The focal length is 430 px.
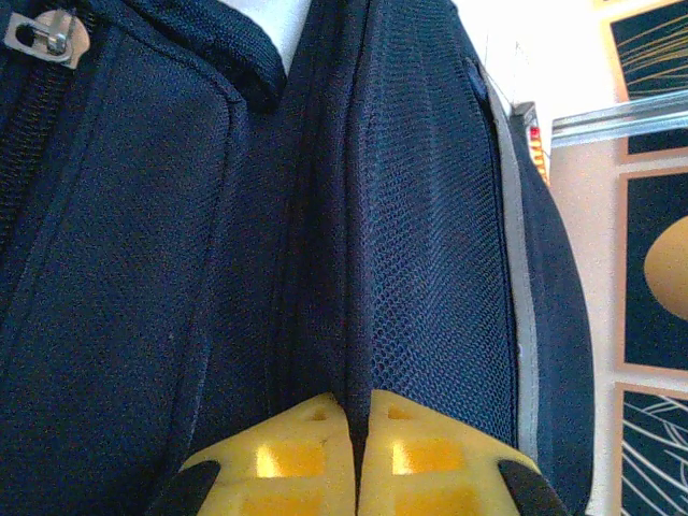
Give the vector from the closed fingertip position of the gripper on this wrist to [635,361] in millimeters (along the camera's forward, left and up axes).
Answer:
(560, -455, -123)

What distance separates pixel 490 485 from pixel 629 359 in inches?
29.48

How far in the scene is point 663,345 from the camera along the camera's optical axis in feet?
2.10

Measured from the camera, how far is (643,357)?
0.65 meters

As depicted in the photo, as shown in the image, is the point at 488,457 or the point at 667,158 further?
the point at 667,158

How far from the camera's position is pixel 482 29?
0.51 metres

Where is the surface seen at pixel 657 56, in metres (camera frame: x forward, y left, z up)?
(0.593, -0.444, 0.287)

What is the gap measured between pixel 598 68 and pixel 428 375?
709mm

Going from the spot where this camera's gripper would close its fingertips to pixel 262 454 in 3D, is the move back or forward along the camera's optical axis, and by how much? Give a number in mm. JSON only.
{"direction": "back", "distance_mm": 24}

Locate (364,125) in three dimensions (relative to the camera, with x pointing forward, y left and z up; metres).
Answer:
(0.112, -0.006, 0.036)

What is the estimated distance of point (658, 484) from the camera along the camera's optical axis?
2.005 feet

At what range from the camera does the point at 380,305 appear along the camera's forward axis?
106mm

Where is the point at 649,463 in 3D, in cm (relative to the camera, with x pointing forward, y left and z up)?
(62.0, -45.3, -29.9)

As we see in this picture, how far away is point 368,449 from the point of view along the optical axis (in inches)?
2.66

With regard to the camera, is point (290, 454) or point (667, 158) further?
point (667, 158)

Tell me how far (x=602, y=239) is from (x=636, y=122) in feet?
0.67

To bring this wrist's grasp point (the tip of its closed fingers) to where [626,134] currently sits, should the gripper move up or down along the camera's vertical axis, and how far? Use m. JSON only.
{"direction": "up", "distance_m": 0.250}

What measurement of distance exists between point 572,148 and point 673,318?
334mm

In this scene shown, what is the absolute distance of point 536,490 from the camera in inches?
2.25

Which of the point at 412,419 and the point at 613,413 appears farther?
the point at 613,413

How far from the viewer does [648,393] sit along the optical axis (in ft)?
2.09

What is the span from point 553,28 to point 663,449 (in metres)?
0.62

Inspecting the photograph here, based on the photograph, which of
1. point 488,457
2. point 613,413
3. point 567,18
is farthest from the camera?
point 613,413

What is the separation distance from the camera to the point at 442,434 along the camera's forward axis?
0.07 m

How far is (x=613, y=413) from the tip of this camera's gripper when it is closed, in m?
0.73

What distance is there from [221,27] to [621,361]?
75.9 cm

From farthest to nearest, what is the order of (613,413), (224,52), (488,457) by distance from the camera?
(613,413), (224,52), (488,457)
